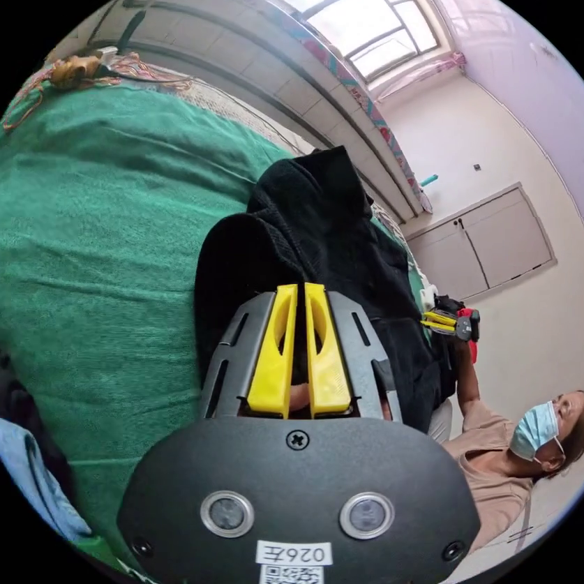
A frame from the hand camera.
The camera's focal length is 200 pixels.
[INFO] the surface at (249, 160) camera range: 26.9 cm
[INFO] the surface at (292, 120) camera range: 91.3 cm
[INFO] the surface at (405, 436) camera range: 4.4 cm
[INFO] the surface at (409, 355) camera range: 45.7 cm
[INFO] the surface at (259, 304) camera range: 10.4 cm
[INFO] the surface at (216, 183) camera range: 23.0 cm
